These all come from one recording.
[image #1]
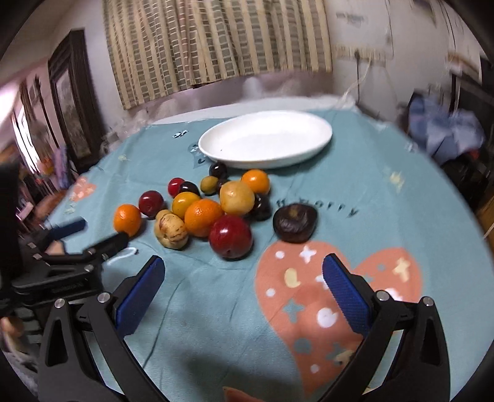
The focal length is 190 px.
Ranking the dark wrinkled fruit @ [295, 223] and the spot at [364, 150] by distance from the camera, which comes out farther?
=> The spot at [364, 150], it's more distant.
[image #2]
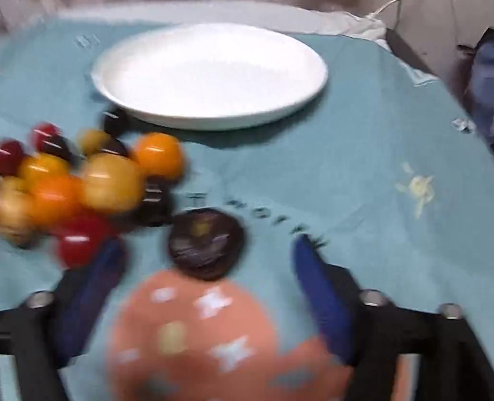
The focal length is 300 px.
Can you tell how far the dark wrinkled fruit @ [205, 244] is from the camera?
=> Approximately 16 centimeters.
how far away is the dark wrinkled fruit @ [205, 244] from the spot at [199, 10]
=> I'd say 58 centimeters.
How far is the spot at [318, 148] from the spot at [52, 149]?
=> roughly 22 centimeters
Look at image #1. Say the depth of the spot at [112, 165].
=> That's 44 centimeters.
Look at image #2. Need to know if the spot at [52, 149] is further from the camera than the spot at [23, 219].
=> yes
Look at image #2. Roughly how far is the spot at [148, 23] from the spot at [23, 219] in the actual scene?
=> That's roughly 49 centimeters.
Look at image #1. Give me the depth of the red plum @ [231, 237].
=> It's roughly 17 centimeters from the lens.
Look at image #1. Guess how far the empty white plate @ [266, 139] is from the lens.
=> Approximately 38 centimeters.
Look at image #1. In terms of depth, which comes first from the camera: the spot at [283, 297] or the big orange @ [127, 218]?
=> the spot at [283, 297]
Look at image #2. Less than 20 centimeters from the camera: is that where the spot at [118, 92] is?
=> no
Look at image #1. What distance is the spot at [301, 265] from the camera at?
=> I'd say 16 centimeters.
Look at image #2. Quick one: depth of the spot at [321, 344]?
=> Maybe 14 centimeters.
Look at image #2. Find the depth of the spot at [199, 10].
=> Estimated at 54 centimeters.
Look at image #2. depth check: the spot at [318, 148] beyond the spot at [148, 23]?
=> no
